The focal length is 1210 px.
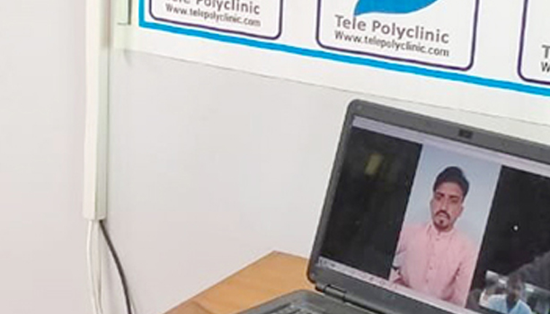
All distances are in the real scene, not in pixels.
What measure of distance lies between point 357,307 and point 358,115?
0.21 metres

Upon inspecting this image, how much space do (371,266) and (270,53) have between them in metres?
0.36

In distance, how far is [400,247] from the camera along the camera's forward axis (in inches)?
51.6

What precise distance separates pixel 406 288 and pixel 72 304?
0.72 m

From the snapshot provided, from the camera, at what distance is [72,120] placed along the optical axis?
1771 millimetres

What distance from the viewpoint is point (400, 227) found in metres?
1.31

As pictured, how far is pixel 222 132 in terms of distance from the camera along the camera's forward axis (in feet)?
5.38

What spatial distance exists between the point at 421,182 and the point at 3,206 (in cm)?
83

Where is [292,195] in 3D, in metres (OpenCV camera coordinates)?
(0.02, 0.05, 1.60)

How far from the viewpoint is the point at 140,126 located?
171 cm

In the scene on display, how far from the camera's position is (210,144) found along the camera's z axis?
1.65 meters

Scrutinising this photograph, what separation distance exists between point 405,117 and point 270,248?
41cm

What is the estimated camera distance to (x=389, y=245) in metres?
1.32

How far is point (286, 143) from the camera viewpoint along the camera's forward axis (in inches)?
62.7

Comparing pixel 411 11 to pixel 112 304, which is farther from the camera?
pixel 112 304

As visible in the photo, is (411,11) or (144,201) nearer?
(411,11)

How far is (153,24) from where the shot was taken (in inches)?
65.1

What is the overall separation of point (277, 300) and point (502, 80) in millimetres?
371

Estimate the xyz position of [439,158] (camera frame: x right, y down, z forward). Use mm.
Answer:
(174, 2, 1277)

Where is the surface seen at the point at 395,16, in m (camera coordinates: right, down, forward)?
(0.15, -0.17, 1.47)
